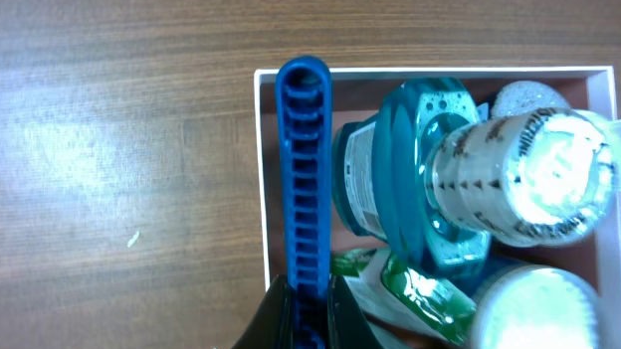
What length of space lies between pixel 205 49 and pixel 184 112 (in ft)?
0.161

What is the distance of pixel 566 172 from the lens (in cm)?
6.7

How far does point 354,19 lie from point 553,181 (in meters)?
0.220

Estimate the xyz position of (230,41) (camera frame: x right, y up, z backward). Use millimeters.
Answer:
(-59, 98, -236)

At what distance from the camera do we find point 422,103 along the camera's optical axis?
0.356 ft

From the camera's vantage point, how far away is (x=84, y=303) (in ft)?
0.717

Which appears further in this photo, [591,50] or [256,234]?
[591,50]

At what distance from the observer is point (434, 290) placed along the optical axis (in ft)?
0.521

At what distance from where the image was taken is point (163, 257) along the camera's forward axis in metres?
0.226

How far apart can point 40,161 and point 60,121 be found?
3.0 centimetres

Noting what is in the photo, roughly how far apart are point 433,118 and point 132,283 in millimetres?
222

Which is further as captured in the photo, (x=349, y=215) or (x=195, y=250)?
(x=195, y=250)

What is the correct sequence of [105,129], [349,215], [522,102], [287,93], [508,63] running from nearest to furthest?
[287,93], [522,102], [349,215], [105,129], [508,63]

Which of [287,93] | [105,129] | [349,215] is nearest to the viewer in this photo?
[287,93]

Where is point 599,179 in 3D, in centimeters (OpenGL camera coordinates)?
(6.1, -0.1, -6.7)

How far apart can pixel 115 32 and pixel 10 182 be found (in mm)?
124

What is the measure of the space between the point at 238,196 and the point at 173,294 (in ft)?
0.271

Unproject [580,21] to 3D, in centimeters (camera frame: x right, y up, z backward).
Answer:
(23.4, 13.3, -27.7)

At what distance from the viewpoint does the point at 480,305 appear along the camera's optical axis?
17.0 centimetres

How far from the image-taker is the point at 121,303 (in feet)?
0.728

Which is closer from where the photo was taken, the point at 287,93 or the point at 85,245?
the point at 287,93

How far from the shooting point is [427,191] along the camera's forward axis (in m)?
0.103

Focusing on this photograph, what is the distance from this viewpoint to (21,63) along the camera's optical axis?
0.714ft
